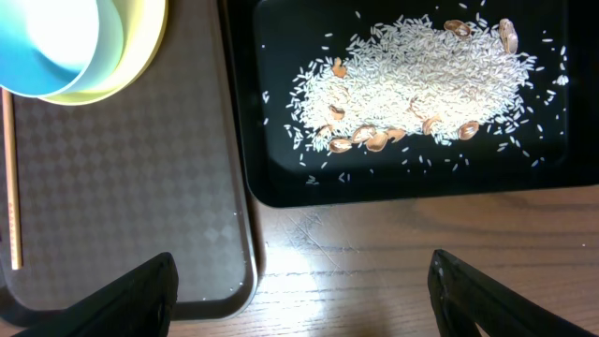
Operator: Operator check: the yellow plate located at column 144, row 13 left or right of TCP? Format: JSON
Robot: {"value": "left"}
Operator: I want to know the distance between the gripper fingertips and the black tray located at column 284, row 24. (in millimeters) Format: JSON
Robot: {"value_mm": 231}
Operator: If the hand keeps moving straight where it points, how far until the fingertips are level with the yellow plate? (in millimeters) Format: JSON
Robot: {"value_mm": 228}
